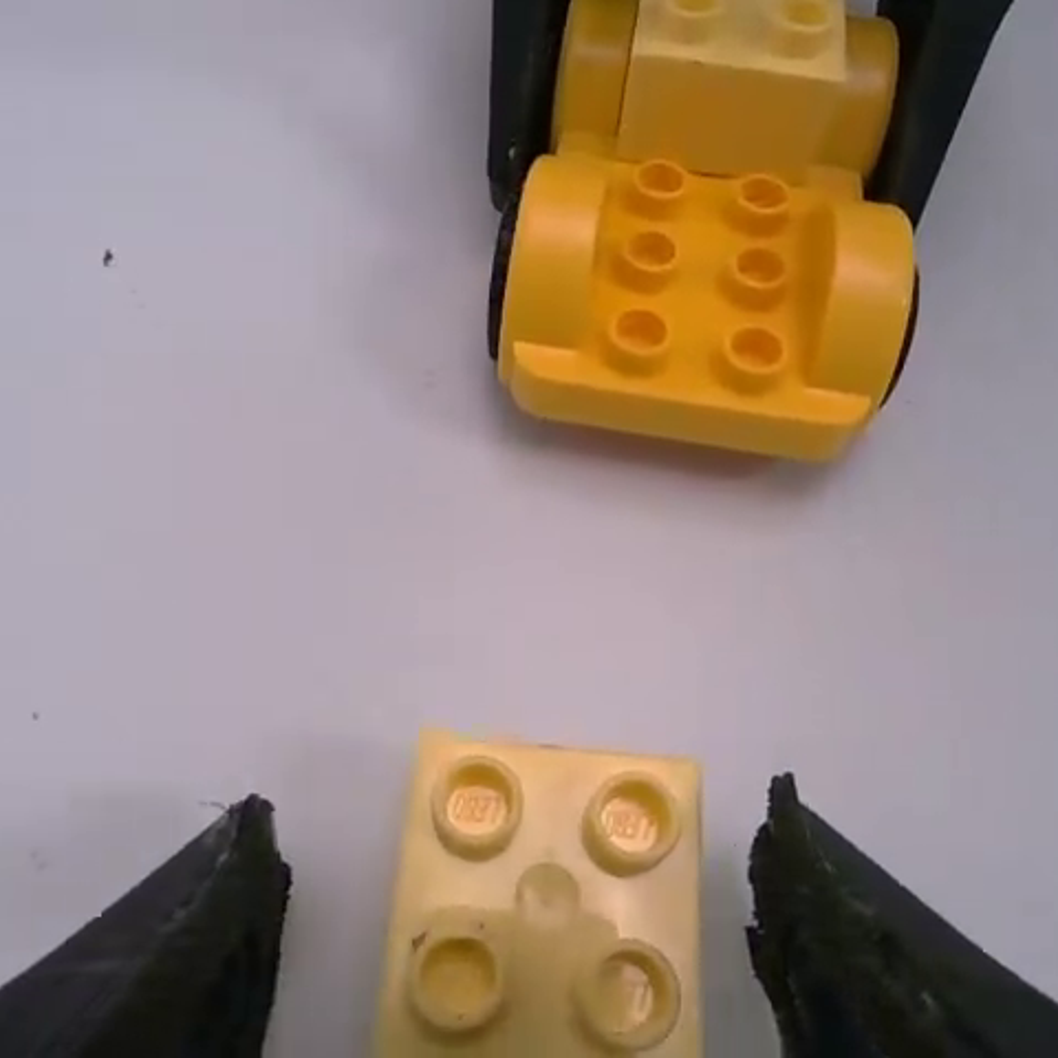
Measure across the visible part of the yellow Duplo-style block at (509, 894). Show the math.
Actual size ≈ 3.1 cm
Edge pixels: (395, 894), (697, 894)
Size in the image = 697 - 395 = 302 px
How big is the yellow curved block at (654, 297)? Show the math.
Actual size ≈ 5.5 cm
Edge pixels: (508, 276), (902, 333)
Size in the image = √((902 - 508)² + (333 - 276)²) = 398 px
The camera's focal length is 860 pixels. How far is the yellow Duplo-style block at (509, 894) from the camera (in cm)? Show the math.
Distance = focal length · actual size / size in the image = 860 · 3.1 / 302 = 8.8 cm
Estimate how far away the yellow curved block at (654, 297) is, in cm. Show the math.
Distance = focal length · actual size / size in the image = 860 · 5.5 / 398 = 11.9 cm
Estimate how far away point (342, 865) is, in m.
0.108
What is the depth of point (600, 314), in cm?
12.4
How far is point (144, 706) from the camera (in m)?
0.116
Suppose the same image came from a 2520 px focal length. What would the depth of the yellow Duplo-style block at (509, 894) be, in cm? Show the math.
Distance = focal length · actual size / size in the image = 2520 · 3.1 / 302 = 25.9 cm
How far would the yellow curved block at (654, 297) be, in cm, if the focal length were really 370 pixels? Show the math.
Distance = focal length · actual size / size in the image = 370 · 5.5 / 398 = 5.1 cm
